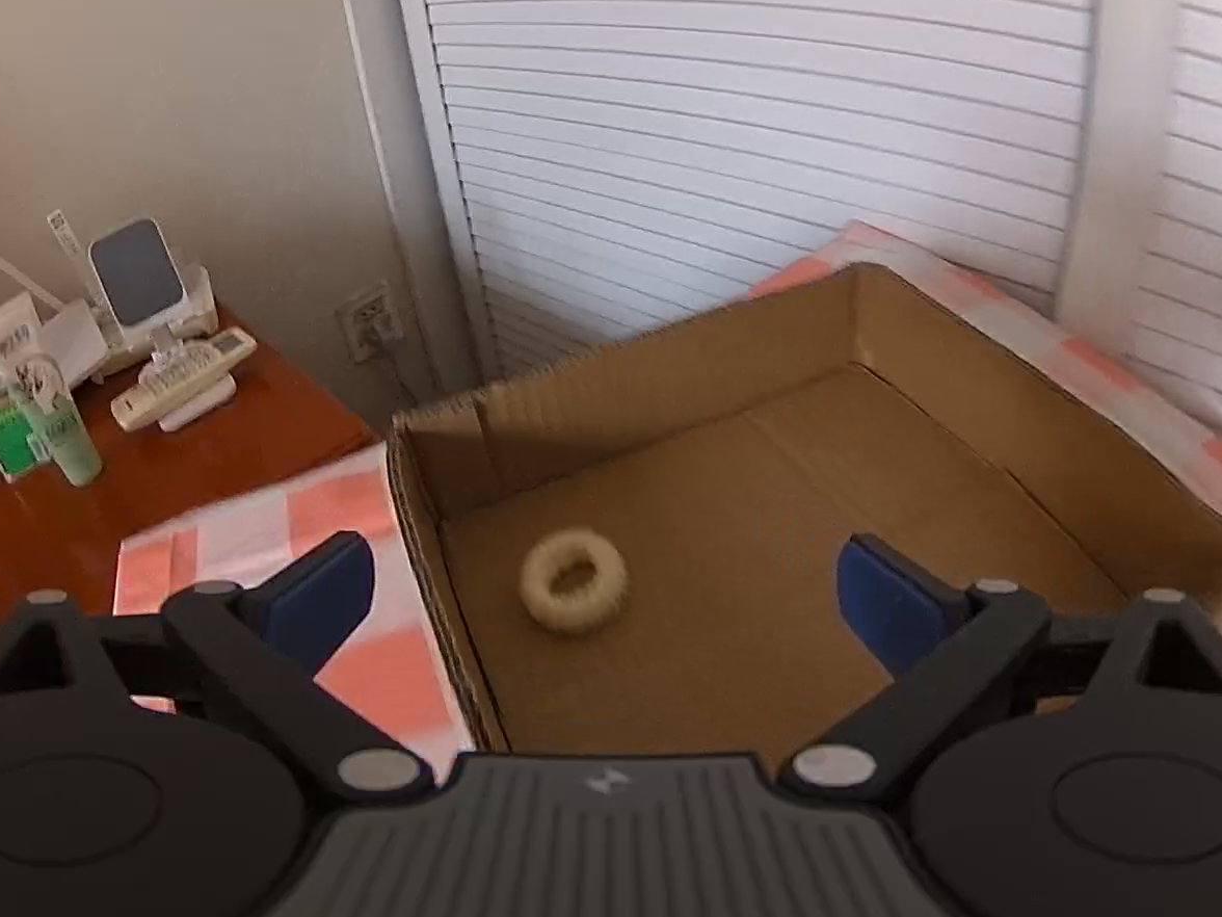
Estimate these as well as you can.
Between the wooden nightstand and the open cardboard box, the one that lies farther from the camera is the wooden nightstand.
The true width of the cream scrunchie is 44 millimeters.
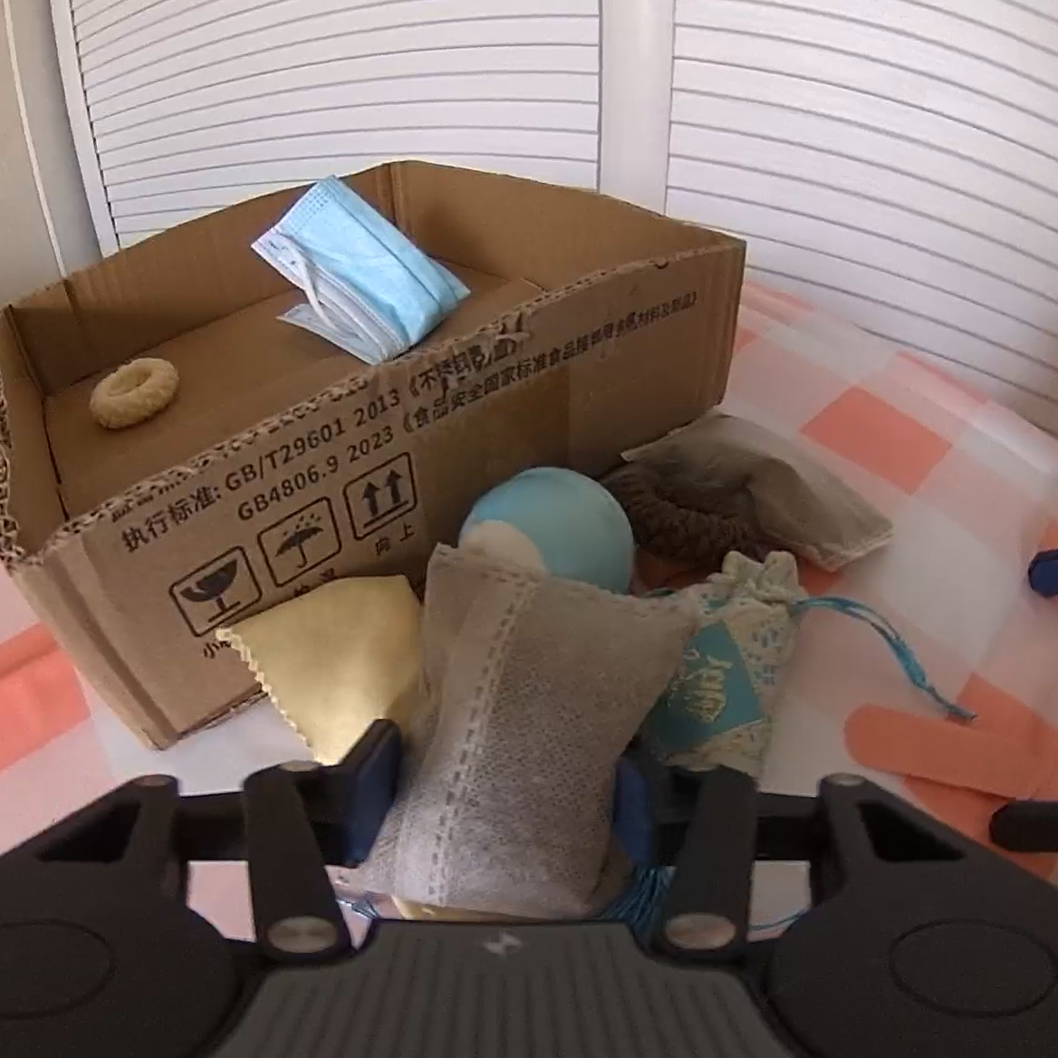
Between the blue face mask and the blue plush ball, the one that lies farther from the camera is the blue face mask.
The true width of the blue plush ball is 42 millimeters.
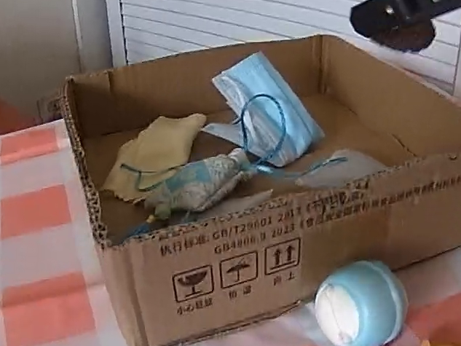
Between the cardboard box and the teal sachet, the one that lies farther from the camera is the teal sachet.
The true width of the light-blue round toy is 47 millimeters.
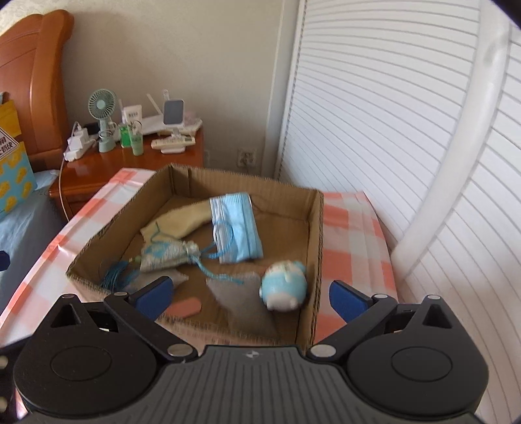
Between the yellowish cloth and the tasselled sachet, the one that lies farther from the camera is the yellowish cloth.
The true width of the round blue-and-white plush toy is 48 millimeters.
